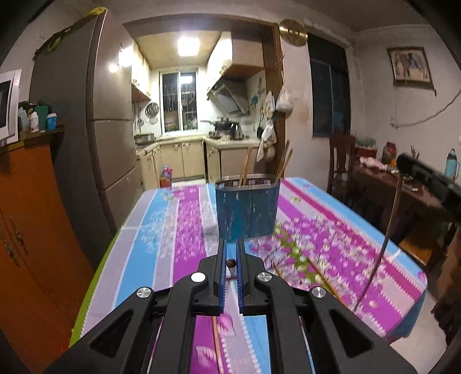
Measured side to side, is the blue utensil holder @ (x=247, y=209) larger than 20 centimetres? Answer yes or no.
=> No.
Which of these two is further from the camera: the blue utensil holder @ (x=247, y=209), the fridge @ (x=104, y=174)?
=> The fridge.
